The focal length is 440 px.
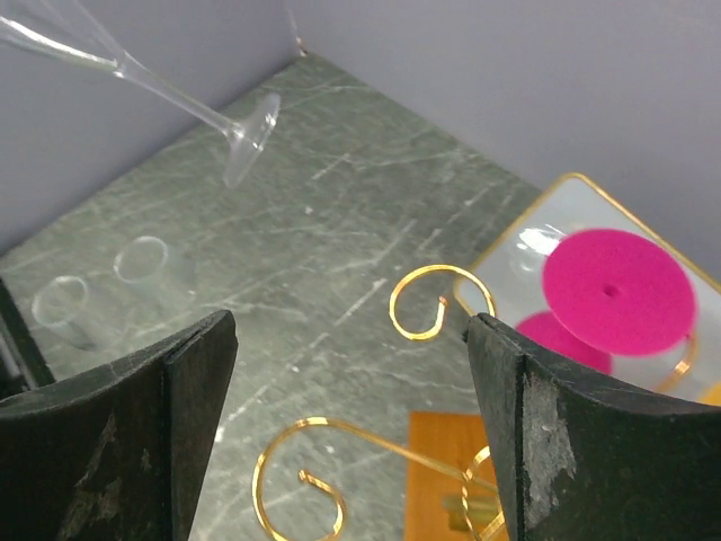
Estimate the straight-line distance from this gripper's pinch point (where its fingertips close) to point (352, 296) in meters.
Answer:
0.476

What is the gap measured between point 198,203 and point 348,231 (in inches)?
10.62

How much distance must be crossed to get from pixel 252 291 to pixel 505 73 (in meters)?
0.460

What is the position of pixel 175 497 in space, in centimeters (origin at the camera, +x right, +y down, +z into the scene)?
(-4.4, 5.3, 10.0)

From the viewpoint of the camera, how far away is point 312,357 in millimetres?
587

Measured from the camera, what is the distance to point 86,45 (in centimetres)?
23.6

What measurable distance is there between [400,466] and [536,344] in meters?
0.451

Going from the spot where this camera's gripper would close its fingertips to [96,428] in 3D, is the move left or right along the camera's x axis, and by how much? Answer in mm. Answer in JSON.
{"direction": "left", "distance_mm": 40}

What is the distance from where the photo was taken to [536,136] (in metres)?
0.613

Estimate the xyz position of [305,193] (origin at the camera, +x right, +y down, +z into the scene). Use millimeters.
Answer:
(-104, -122, 730)

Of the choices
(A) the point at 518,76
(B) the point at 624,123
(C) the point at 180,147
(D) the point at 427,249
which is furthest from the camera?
(C) the point at 180,147

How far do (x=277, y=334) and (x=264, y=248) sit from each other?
14.7 cm

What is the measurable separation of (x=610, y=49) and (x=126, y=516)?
0.551 m

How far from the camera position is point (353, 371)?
1.872 feet

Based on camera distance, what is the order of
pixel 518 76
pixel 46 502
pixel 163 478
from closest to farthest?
pixel 46 502
pixel 163 478
pixel 518 76

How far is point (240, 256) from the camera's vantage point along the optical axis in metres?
0.682

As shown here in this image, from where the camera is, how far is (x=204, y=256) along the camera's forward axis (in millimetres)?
689

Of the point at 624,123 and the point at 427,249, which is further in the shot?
the point at 427,249

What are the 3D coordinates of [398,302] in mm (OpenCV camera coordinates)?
(40, 49, 613)

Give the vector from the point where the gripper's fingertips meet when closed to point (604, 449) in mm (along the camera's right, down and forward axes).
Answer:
(40, 12, -80)

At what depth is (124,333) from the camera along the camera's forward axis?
63.7 cm

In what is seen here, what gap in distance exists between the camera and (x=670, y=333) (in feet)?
0.699

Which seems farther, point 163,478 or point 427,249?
point 427,249

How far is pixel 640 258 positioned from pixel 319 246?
1.613 ft

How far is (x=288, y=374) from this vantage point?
1.898 ft

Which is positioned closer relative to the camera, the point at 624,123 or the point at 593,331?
the point at 593,331

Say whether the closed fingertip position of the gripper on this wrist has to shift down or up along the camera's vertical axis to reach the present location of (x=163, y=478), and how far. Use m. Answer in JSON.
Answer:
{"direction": "down", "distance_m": 0.029}
